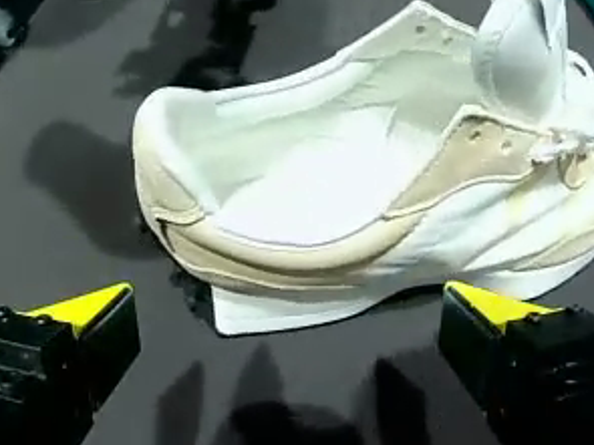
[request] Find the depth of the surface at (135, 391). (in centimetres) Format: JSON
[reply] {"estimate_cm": 20.3}
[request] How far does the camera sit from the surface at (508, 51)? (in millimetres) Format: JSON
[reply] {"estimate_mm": 106}
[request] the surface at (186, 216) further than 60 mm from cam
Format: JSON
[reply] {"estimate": true}
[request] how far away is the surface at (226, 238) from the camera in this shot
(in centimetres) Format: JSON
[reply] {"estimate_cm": 14.4}
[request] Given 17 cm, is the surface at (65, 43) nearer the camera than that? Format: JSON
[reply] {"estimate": false}
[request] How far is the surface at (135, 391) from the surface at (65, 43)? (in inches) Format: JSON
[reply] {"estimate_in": 13.3}
